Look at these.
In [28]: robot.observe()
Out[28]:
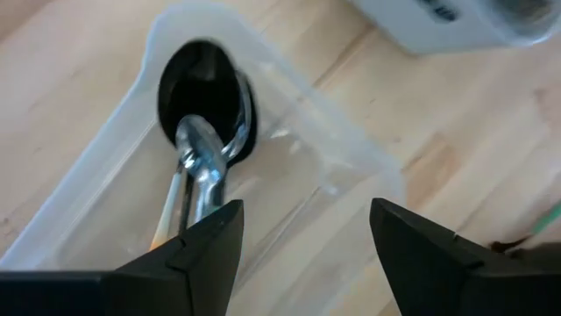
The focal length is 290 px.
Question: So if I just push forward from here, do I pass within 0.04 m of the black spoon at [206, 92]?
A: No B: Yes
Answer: A

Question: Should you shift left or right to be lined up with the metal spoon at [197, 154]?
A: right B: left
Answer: B

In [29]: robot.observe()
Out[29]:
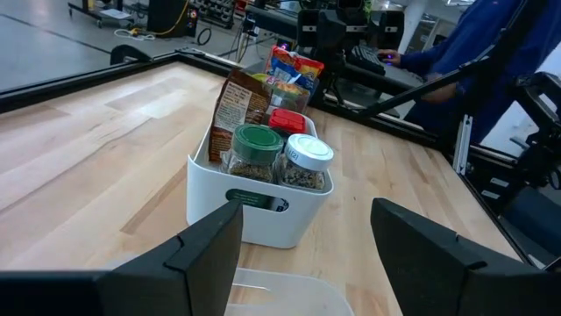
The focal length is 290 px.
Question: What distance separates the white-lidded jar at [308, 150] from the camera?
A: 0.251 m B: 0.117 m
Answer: A

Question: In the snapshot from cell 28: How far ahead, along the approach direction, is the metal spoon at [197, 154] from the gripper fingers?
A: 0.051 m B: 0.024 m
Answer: A

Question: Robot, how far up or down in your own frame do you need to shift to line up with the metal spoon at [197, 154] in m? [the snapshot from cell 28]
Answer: up 0.006 m

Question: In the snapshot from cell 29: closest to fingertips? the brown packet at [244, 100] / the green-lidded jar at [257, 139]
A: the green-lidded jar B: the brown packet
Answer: A

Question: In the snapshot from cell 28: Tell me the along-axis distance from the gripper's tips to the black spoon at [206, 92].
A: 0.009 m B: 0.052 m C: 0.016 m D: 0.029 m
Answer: B

